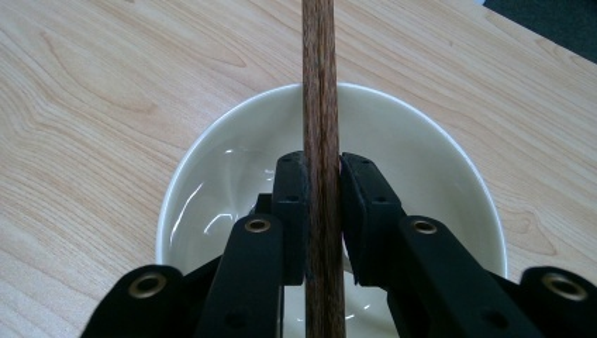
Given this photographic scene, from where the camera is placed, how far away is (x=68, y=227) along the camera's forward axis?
160mm

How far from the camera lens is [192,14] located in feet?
0.73

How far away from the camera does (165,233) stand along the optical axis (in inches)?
3.83

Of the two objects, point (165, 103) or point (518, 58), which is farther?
point (518, 58)

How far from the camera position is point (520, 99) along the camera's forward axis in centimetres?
22.7

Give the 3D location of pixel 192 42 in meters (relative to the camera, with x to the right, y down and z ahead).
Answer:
(-0.073, -0.089, 0.213)

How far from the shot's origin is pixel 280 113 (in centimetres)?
13.1

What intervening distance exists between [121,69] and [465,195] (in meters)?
0.21

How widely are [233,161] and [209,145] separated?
0.02 m

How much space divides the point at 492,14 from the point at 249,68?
21.3cm

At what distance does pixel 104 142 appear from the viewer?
179 mm

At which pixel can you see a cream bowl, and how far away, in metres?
(176, 190), 0.104 metres

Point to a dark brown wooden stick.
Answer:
(318, 71)

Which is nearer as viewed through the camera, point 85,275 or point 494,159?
point 85,275

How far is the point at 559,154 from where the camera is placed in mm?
212

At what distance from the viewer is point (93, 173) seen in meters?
0.17

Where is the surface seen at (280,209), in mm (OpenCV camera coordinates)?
(-4, 10, 75)

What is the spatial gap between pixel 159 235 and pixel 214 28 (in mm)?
174

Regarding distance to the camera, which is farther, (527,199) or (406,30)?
(406,30)
